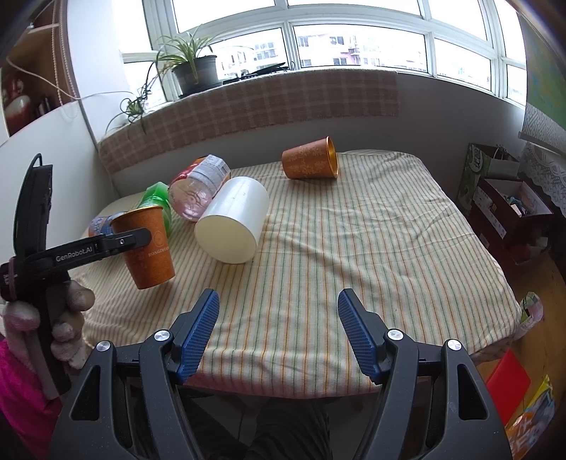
Input: Which is closer to where the photo was taken from, the white cup at column 232, row 219 or the point at column 366, row 234? It may not be in the frame, in which case answer None.
Output: white cup at column 232, row 219
Input: Point to the striped cloth, then give the depth in centimeters. It may not be in the frame, in which case answer None.
Output: column 354, row 254, 23.2 centimeters
Input: In terms of distance to the camera, which is greater: the point at column 221, row 220 or the checked cloth at column 265, row 106? It may not be in the frame, in which case answer None.
Output: checked cloth at column 265, row 106
